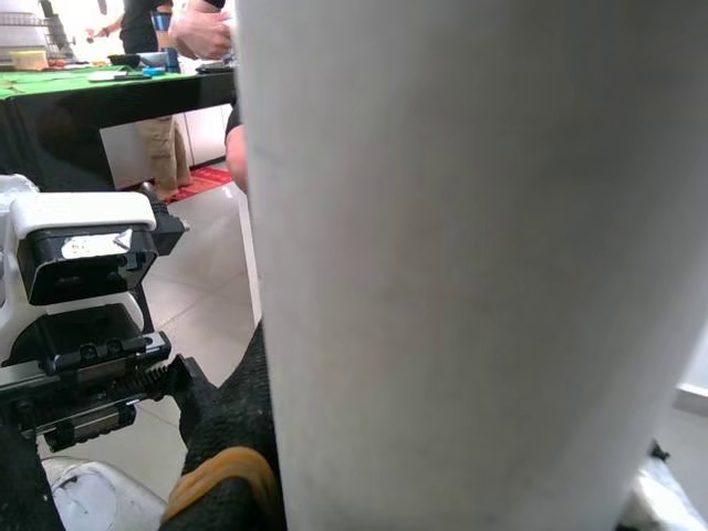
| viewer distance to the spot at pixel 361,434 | 63 millimeters |
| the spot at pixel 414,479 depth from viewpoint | 64 millimeters |
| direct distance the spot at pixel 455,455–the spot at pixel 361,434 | 13 millimeters |
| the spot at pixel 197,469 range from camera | 62 millimeters |
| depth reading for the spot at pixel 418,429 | 61 millimeters |
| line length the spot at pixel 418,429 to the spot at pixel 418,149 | 37 millimeters |
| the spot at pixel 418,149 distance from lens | 48 millimeters |
